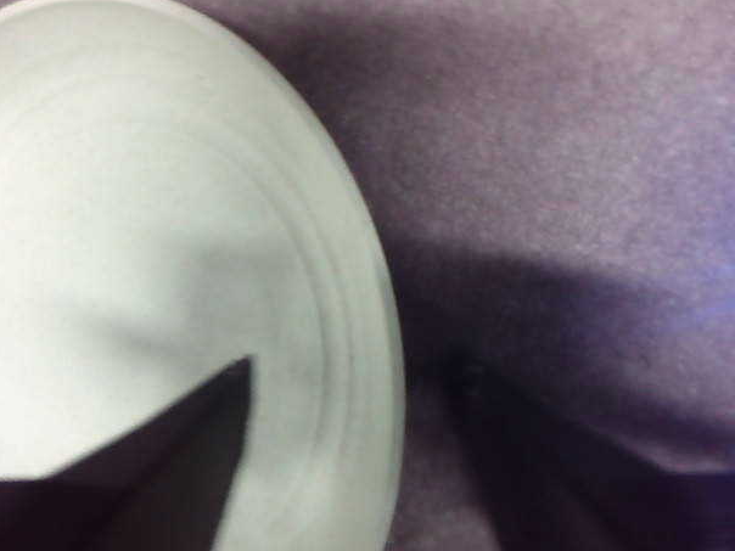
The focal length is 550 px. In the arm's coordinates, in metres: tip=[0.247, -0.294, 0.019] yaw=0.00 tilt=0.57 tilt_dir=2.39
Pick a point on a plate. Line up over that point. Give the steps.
Plate: at (166, 225)
Going straight down, the gripper lands at: (354, 371)
Offset right in the picture ≈ -0.054 m
Offset up in the picture ≈ 0.037 m
Picture right, in the arm's axes = (cos(yaw), sin(yaw)) = (cos(0.00), sin(0.00)) = (1.000, 0.000)
Picture up, in the arm's axes = (-sin(yaw), cos(yaw)) = (0.000, 1.000)
Move = offset right × picture right + offset up × picture up = -0.054 × (1.000, 0.000) + 0.037 × (0.000, 1.000) = (-0.054, 0.037) m
Target = tip + move = (0.247, -0.294) + (-0.054, 0.037) = (0.193, -0.257) m
Distance to move = √((-0.054)² + 0.037²) = 0.065 m
Lined up to begin with (within 0.02 m)? 0.065 ≥ 0.02, so no
